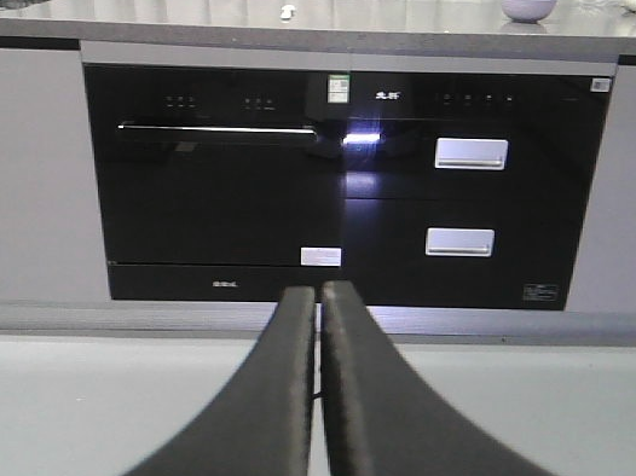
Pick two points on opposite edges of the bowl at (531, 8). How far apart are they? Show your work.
Real size ≈ 10.9 cm
Endpoints: (502, 8), (551, 8)
Size in the image = 551 - 502 = 49 px
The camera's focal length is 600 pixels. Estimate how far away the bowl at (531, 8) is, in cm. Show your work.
Depth = focal length · real size / size in the image = 600 · 10.9 / 49 = 133.5 cm
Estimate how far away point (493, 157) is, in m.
1.405
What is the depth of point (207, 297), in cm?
155.0
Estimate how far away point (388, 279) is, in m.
1.536
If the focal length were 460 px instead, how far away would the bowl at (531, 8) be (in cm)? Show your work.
Depth = focal length · real size / size in the image = 460 · 10.9 / 49 = 102.3 cm
